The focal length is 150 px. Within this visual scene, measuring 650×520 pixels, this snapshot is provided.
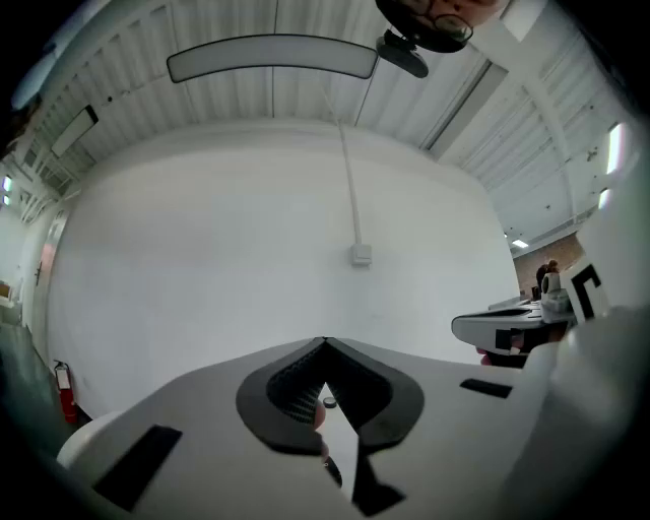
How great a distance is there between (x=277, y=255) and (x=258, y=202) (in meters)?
0.28

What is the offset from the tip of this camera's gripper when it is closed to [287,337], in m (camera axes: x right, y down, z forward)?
(-0.140, 0.226, 0.411)

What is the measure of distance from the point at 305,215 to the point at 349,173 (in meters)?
0.41

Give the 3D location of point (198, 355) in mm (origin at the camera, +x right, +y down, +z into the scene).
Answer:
(-483, 364, 436)

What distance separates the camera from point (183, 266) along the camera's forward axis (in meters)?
0.52

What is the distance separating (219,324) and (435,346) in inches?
37.53

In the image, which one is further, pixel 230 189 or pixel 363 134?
pixel 363 134

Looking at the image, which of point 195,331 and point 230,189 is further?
point 230,189

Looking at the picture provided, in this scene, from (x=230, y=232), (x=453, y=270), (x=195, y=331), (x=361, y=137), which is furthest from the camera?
(x=361, y=137)

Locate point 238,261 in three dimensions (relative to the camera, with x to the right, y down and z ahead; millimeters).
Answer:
(-345, -1, 570)

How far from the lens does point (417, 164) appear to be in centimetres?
98.6

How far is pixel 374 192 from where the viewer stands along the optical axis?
794mm

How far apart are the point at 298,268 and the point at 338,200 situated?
0.40 meters

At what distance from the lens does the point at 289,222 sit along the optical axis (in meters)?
0.65

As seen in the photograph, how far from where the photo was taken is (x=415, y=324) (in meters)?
0.61

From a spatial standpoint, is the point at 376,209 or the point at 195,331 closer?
the point at 195,331

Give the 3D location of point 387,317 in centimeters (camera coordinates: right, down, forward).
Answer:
(26.9, 23.6, 60.1)

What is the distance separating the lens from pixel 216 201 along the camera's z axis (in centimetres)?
62.9

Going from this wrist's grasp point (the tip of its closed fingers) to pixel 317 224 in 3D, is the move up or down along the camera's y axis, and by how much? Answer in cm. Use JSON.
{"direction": "up", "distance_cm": 21.8}

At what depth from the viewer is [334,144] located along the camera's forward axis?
88.0cm

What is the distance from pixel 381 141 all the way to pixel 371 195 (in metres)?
0.66

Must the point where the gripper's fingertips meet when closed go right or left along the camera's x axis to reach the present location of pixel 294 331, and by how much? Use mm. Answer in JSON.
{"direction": "left", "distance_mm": 118}

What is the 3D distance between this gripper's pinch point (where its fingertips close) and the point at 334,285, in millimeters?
499

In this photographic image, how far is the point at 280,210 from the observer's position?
0.67 m

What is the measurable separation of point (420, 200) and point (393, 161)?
35.2cm

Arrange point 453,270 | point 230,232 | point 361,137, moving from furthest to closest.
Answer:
point 361,137
point 453,270
point 230,232

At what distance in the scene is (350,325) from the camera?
568mm
